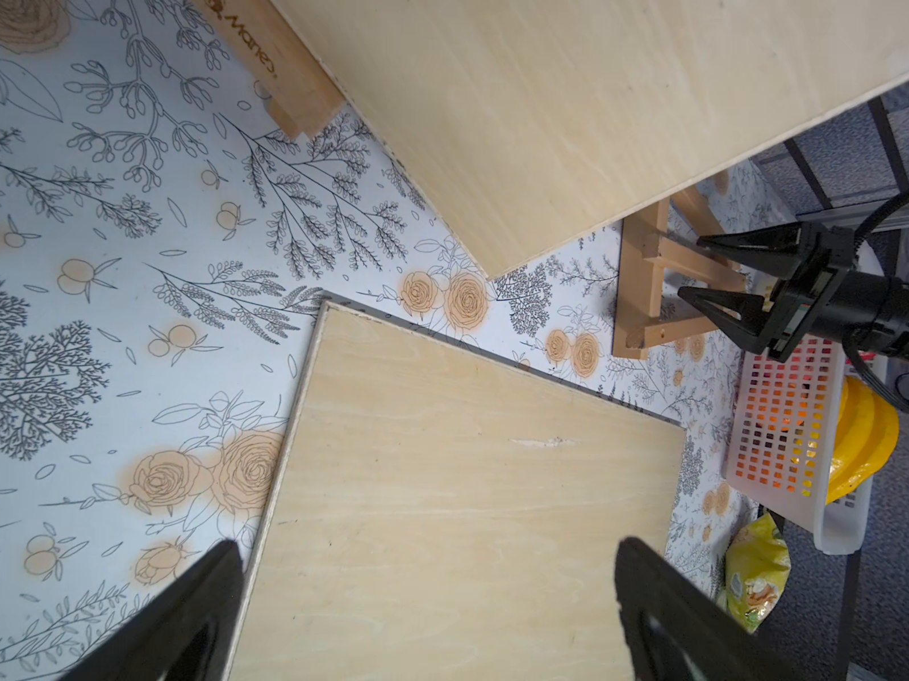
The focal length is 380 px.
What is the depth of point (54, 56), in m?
0.164
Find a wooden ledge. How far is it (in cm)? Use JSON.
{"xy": [286, 77], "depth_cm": 16.2}
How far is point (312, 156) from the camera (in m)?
0.222
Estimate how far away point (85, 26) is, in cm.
16.9
